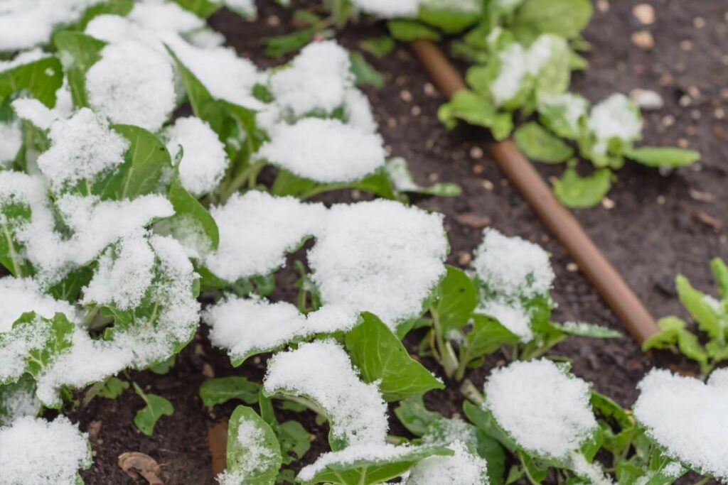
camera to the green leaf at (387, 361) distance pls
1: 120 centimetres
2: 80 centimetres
2
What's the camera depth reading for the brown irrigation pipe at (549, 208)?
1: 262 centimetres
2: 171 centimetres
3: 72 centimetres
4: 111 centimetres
4
